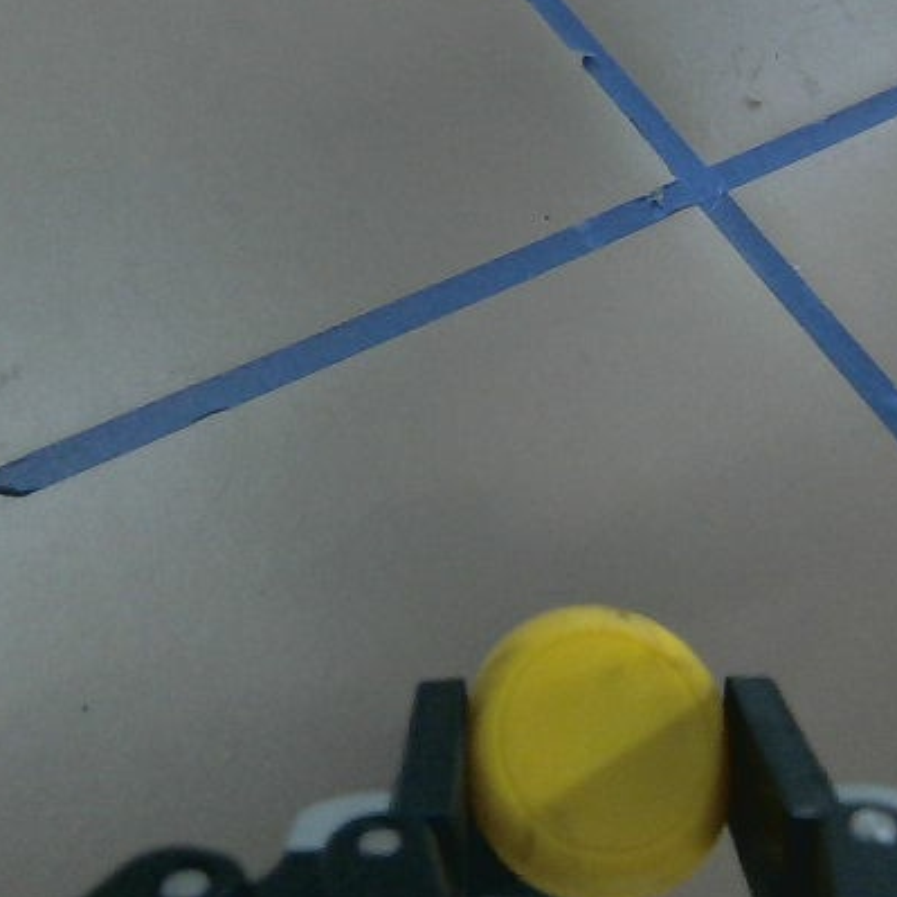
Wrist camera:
Determine whether the yellow button is within 2 in of the end-effector fingertips. (Y/N) Y
